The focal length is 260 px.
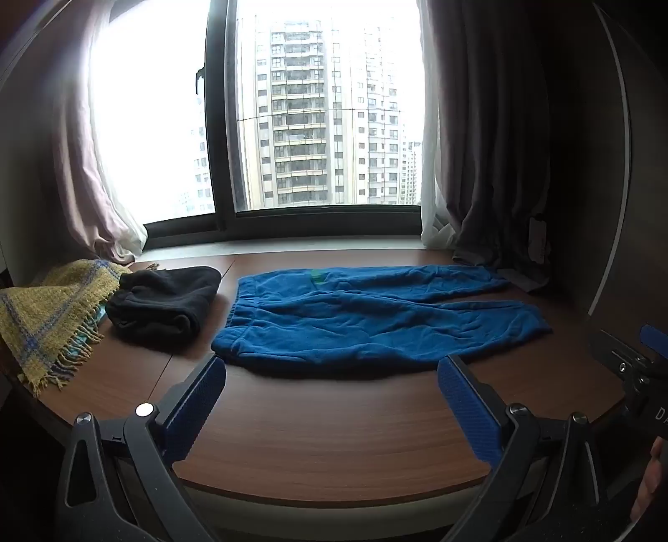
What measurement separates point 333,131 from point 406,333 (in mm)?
632

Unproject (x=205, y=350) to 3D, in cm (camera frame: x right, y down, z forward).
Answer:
(-20.7, 10.9, 37.7)

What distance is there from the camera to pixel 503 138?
395 mm

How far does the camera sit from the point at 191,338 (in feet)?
1.30

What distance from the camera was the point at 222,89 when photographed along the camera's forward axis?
571mm

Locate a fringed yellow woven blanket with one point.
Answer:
(50,317)

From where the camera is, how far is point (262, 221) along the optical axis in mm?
792

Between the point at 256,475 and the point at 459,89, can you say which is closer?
the point at 256,475

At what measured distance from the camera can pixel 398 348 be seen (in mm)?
360

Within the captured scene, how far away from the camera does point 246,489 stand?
0.19 meters

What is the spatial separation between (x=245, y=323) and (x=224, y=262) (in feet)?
1.09

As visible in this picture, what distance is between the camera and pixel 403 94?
611mm

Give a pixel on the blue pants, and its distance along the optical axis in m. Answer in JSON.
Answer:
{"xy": [368, 321], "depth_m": 0.403}

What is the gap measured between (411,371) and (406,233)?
0.57 metres

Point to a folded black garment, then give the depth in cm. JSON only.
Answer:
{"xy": [165, 304], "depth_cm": 39.0}

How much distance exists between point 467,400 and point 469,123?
1.981 feet

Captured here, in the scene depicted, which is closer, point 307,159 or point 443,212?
point 443,212

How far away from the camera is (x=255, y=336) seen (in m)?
0.38

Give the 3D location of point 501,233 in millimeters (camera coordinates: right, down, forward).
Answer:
(434, -128, 549)

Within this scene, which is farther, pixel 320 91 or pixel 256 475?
pixel 320 91
